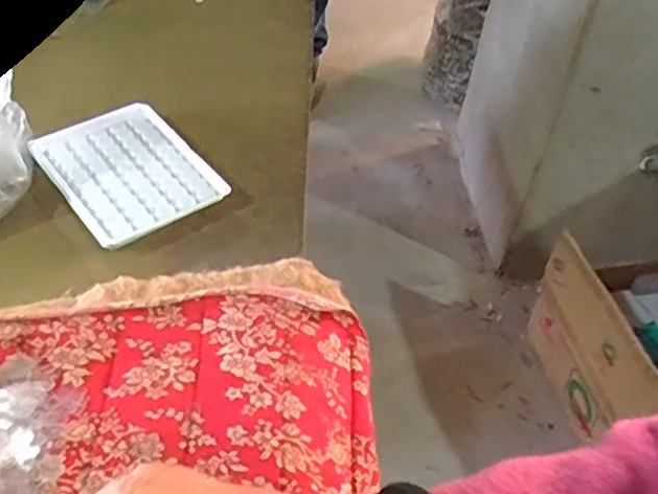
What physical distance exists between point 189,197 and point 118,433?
7.02 inches

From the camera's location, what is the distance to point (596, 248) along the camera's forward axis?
4.401ft

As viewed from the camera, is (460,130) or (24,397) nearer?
(24,397)

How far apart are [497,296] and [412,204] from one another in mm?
310

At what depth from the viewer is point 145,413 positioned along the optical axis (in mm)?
366

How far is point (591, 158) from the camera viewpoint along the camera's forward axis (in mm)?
1196

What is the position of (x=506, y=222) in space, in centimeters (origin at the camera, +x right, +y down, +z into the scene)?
(36.2, -5.0, 137.3)

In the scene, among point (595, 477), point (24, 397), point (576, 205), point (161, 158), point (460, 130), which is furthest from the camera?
point (460, 130)

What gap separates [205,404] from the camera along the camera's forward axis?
0.373 m

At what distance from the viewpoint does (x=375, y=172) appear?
63.44 inches

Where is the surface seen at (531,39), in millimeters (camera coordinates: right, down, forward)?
(354, -362, 1177)

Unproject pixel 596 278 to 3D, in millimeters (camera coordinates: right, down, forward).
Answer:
(406, 48, 1024)

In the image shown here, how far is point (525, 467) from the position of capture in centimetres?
30.4

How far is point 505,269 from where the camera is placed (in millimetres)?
1378

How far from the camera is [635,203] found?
124.4cm

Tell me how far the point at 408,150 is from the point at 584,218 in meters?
0.519

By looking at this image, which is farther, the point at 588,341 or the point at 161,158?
the point at 588,341

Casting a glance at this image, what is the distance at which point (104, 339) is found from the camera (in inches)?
15.50

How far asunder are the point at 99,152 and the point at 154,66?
149 mm

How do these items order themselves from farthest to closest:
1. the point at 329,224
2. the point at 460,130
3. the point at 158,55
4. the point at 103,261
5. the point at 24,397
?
1. the point at 460,130
2. the point at 329,224
3. the point at 158,55
4. the point at 103,261
5. the point at 24,397

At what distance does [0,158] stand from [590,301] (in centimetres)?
87.0

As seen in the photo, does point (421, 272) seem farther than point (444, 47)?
No

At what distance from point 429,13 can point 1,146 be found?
1910mm
